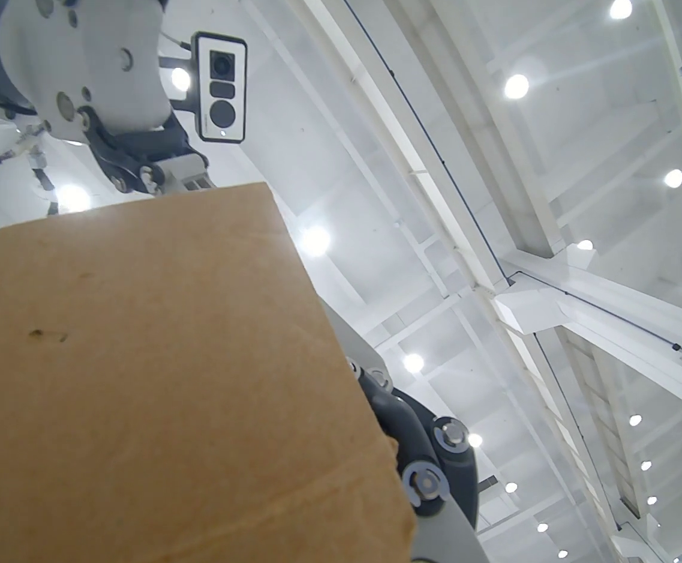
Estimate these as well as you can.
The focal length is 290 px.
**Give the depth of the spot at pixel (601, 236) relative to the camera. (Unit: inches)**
188

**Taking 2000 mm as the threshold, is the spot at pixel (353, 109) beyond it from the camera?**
yep

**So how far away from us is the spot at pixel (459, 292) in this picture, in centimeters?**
523

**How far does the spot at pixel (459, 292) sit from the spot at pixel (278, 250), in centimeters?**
558

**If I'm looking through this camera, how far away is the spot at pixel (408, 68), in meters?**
4.21

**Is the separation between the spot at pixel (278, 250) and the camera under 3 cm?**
nope

